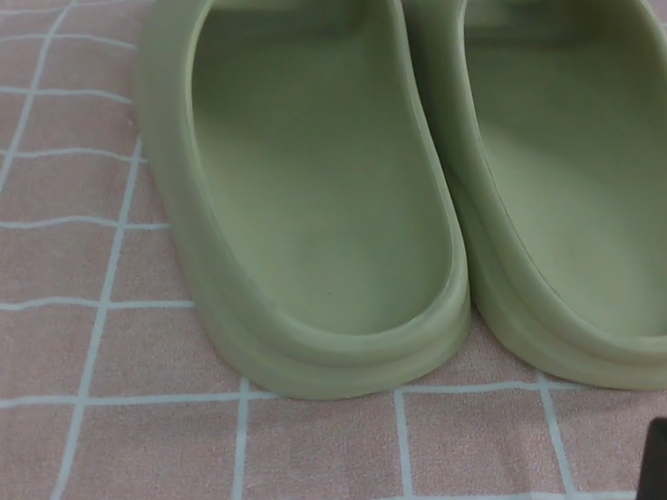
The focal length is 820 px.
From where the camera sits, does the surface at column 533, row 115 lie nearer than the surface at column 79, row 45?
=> yes
